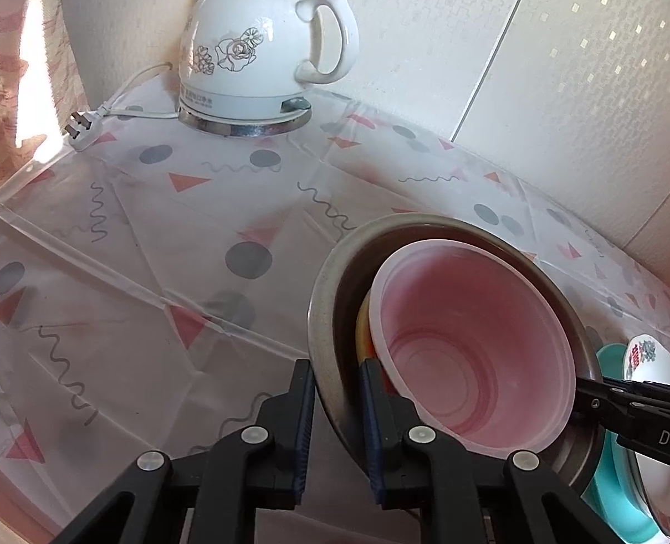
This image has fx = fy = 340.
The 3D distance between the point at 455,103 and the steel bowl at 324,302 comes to 38.1 cm.
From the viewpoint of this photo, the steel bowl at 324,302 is 13.7 cm away.
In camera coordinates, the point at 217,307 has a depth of 19.0 cm.
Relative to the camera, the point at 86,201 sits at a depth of 21.3 cm.
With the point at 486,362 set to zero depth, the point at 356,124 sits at 19.3 cm.
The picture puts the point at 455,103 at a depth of 39.0 cm.
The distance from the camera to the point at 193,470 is 6.7 cm.
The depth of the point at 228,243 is 22.2 cm.
